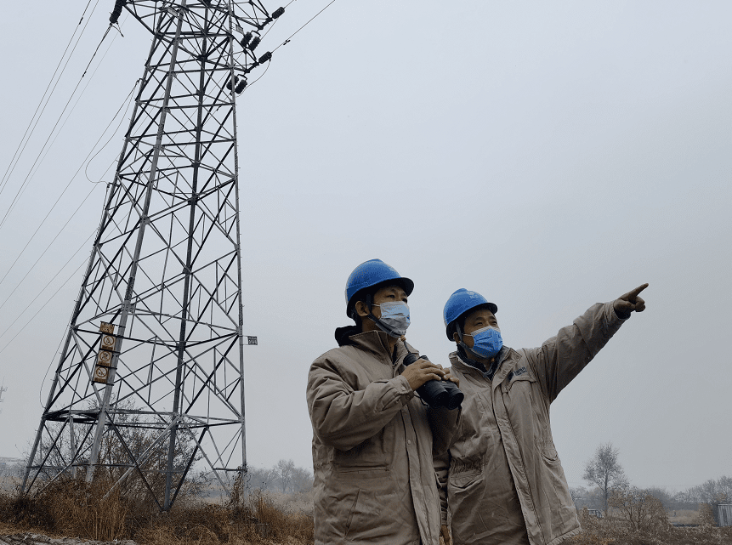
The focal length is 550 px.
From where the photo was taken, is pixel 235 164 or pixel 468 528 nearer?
pixel 468 528

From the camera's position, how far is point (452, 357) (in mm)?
3422

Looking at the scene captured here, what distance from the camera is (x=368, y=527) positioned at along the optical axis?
1.85 m

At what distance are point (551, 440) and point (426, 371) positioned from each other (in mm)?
1398

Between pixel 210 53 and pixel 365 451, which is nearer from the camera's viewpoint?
pixel 365 451

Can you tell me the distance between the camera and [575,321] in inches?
121

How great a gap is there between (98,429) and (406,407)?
799 centimetres

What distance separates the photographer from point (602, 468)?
41.6m

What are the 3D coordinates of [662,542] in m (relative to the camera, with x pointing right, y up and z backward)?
(6.58, -5.99, -12.00)

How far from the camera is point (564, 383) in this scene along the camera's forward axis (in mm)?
3088

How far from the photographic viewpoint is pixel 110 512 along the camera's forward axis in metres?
7.88

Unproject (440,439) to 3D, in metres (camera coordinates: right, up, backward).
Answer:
(0.32, -0.72, -2.35)

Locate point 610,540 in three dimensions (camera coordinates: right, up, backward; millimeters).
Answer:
(4905, -5389, -10881)

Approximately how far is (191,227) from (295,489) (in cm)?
7002

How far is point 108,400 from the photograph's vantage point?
8.99 metres

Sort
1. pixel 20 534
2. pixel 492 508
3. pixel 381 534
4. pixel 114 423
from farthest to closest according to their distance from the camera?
pixel 114 423 → pixel 20 534 → pixel 492 508 → pixel 381 534

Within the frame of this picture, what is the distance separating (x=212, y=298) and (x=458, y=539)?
910 cm

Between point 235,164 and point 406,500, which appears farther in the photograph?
point 235,164

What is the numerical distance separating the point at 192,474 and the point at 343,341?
9.84 m

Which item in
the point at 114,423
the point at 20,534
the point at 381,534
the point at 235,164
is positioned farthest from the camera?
the point at 235,164

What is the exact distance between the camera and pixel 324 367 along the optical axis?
2.14 meters

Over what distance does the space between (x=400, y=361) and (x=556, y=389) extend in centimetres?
128

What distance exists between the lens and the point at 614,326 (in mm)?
2910
